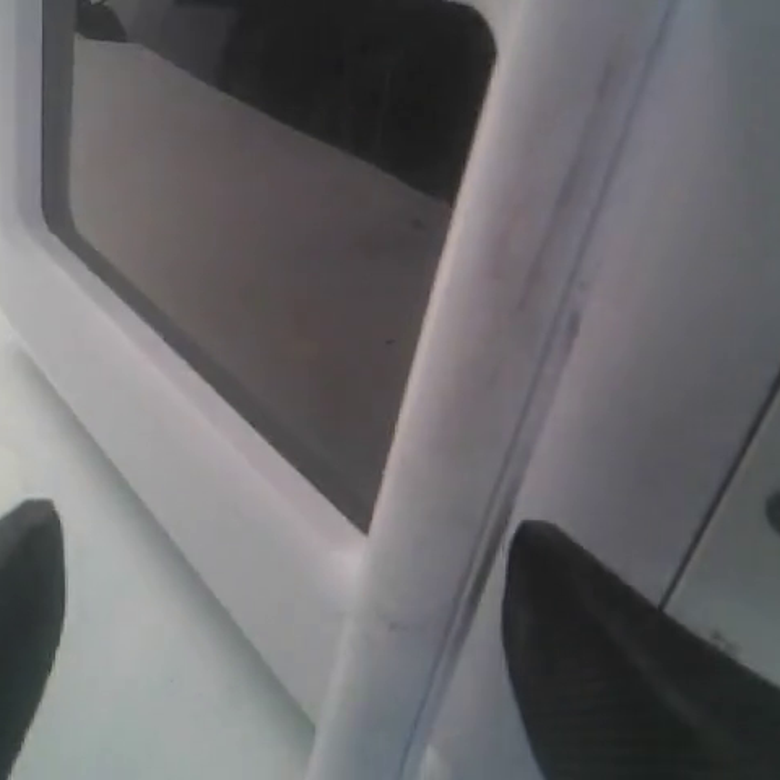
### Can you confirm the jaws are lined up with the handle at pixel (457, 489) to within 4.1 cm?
Yes

